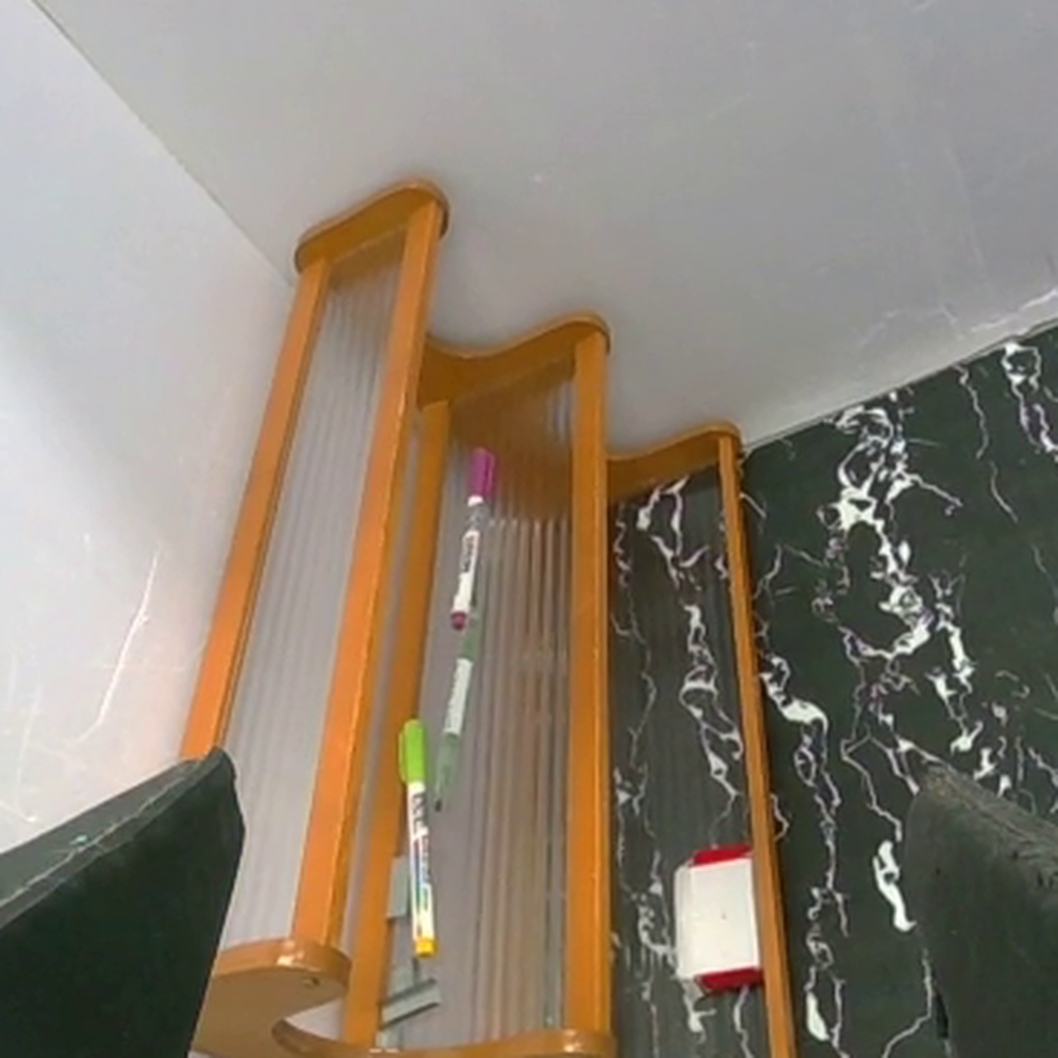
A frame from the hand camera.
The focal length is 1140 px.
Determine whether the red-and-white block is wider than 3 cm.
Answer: yes
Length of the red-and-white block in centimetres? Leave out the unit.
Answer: 8.0
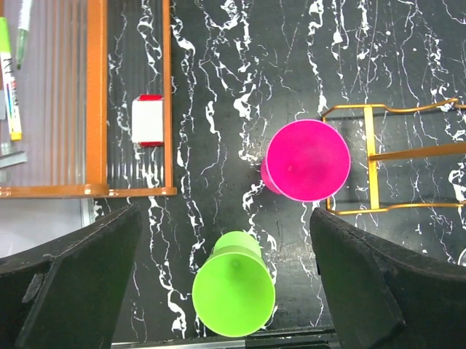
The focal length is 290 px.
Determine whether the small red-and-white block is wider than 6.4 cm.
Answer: no
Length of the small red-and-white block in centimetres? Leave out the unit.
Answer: 8.2
